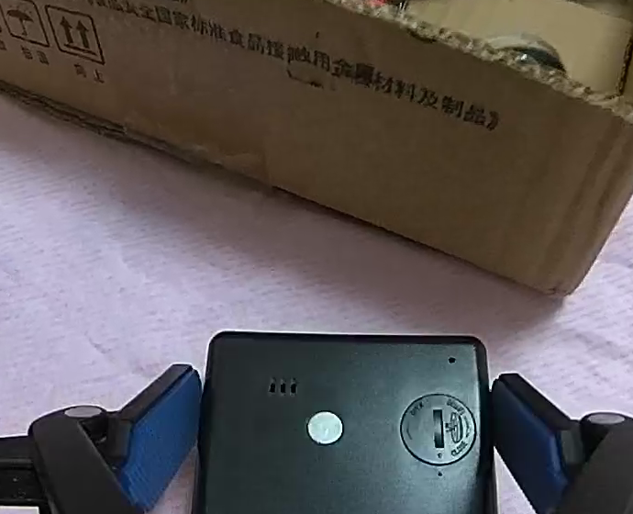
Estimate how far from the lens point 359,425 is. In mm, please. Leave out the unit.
135

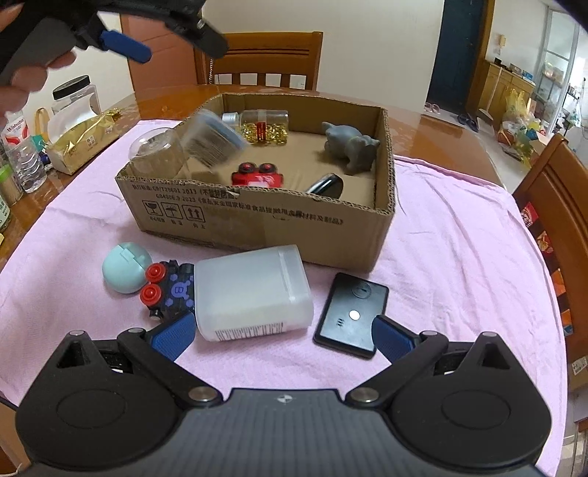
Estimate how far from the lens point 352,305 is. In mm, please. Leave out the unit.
219

